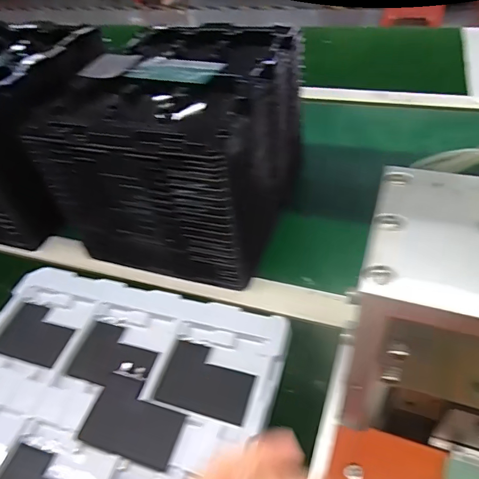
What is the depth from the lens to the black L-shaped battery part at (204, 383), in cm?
39.2
